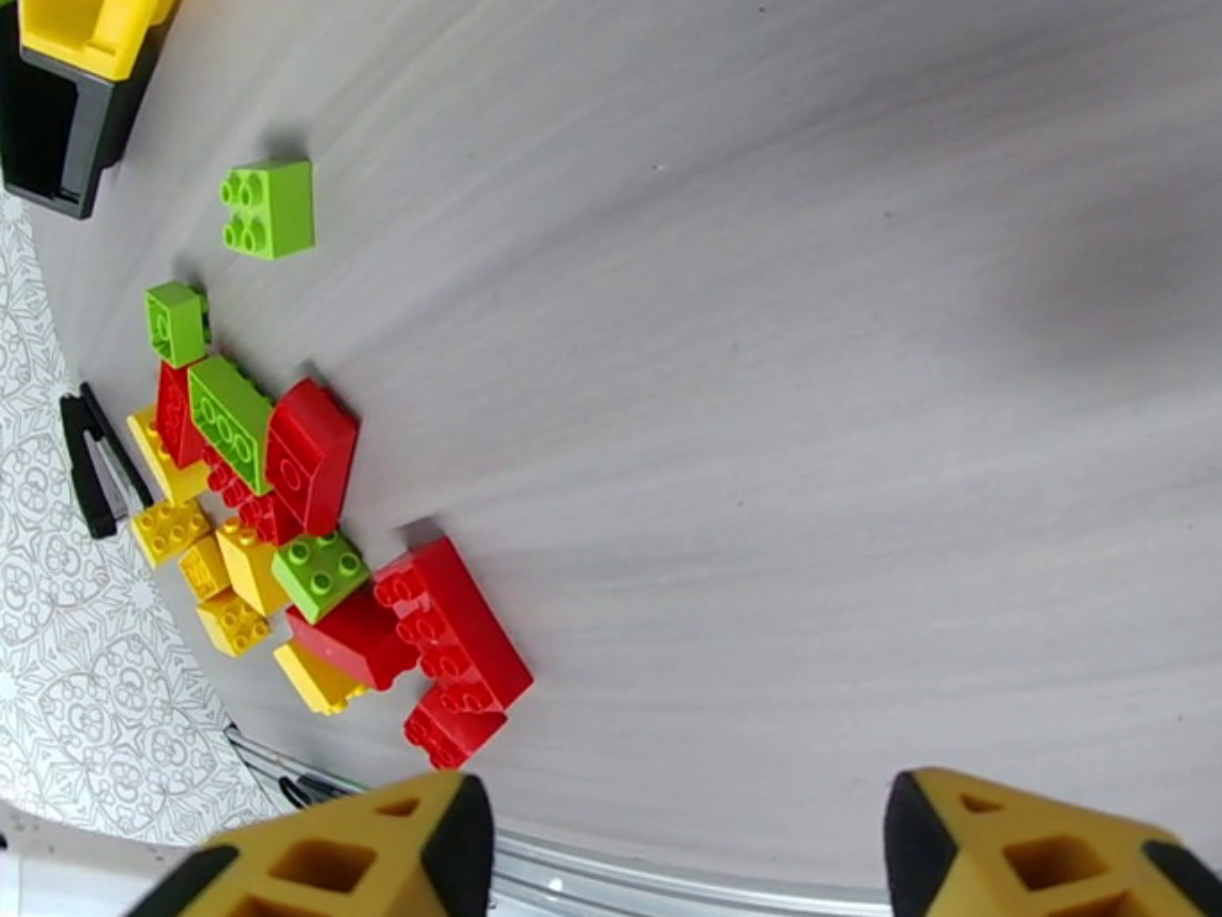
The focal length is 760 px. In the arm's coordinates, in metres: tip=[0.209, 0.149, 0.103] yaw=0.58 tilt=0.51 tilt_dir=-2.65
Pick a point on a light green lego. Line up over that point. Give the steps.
Light green lego: pixel (225, 406)
Where the gripper would land: (913, 503)
Gap right in the picture ≈ -0.269 m
Gap up in the picture ≈ -0.016 m, after correcting for the viewing angle (in raw pixels, the point is above the landing spot)
Picture right, in the arm's axes = (cos(yaw), sin(yaw)) = (cos(0.58), sin(0.58)) = (0.836, 0.548)
Picture up, in the arm's axes = (-sin(yaw), cos(yaw)) = (-0.548, 0.836)
Move = gap right × picture right + gap up × picture up = -0.269 × (0.836, 0.548) + (-0.016) × (-0.548, 0.836) = (-0.216, -0.161) m
Goal = tip + move = (0.209, 0.149) + (-0.216, -0.161) = (-0.007, -0.012) m
Length of the move = √((-0.216)² + (-0.161)²) = 0.269 m
Lined up before the move (within 0.02 m)? 0.269 ≥ 0.02, so no
